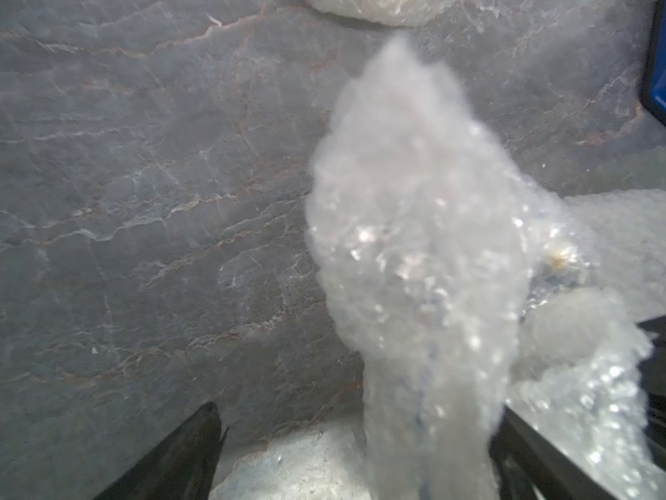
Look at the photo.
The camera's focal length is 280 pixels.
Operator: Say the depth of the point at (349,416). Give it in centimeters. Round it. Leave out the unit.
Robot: 13
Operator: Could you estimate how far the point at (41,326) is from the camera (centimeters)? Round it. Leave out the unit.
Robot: 11
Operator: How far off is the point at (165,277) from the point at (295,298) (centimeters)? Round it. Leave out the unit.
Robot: 6
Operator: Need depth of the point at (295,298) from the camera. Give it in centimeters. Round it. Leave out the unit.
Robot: 14
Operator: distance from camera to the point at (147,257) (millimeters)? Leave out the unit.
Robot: 126
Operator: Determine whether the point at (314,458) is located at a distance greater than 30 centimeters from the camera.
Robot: Nope.
